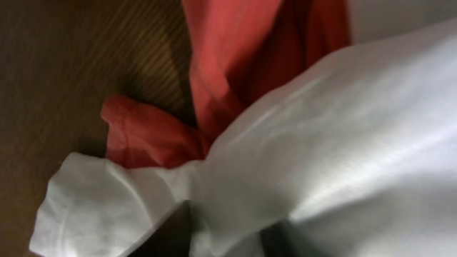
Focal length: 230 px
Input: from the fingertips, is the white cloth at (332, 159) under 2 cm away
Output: no
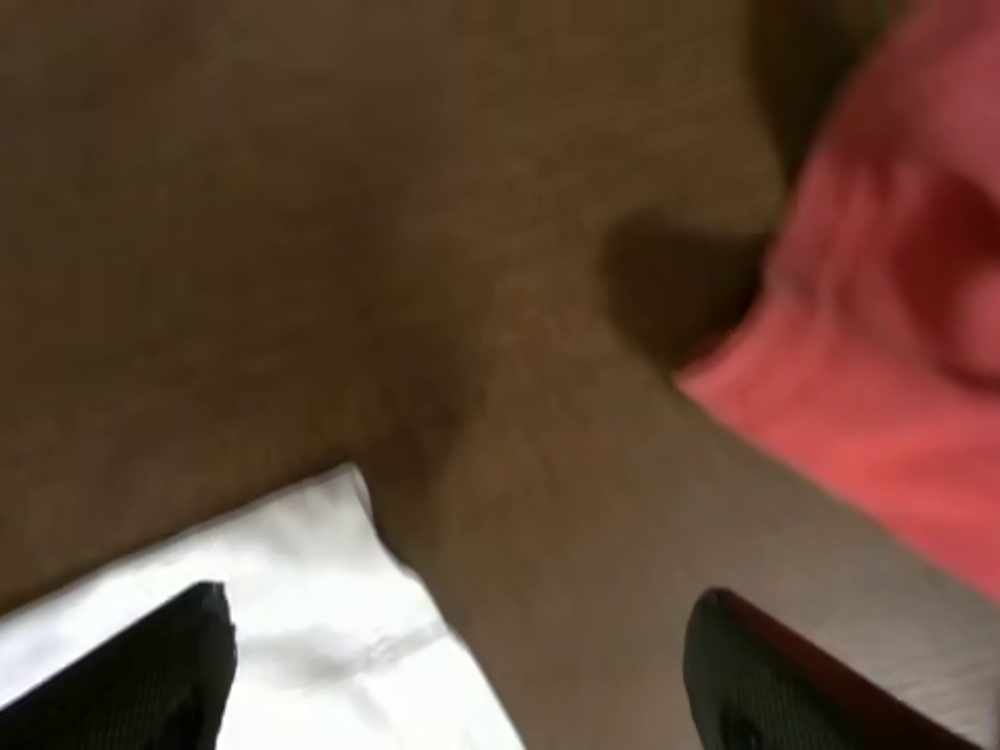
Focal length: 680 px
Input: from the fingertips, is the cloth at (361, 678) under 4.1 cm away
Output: no
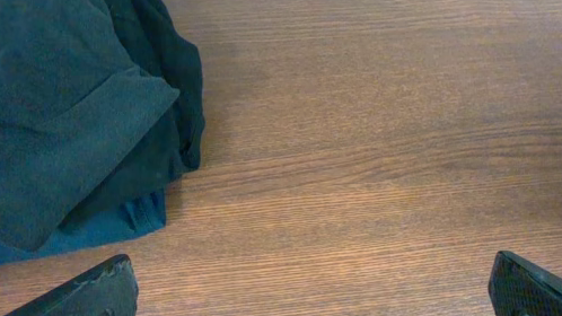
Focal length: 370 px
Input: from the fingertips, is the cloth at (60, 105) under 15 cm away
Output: no
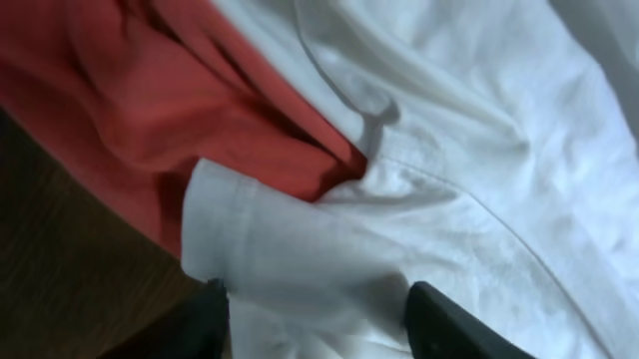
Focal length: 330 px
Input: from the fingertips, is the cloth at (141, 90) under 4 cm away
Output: no
